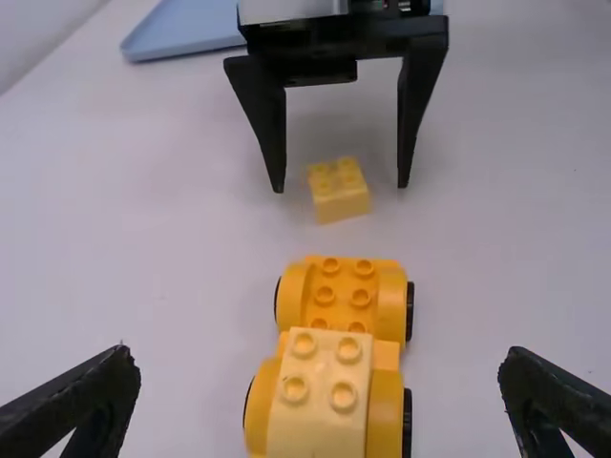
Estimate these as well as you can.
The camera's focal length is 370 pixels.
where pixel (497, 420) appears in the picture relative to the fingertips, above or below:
below
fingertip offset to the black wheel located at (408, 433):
right: 1.3 inches, down: 1.8 inches, forward: 0.5 inches
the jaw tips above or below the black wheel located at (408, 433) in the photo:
above
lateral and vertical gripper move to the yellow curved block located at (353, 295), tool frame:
right: 0.7 inches, down: 1.0 inches
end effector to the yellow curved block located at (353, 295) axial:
2.6 inches
